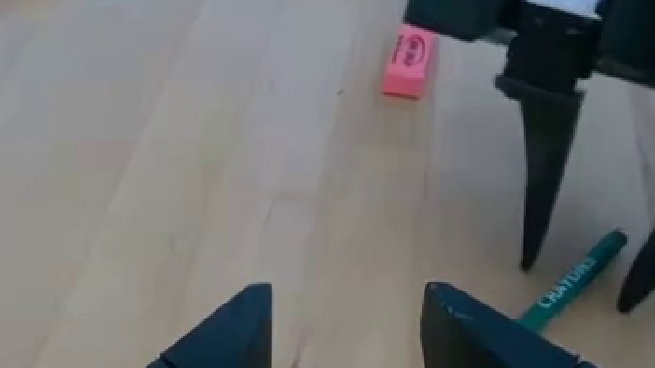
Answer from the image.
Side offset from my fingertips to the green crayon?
right by 10.2 cm
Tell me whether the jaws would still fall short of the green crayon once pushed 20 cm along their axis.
nope
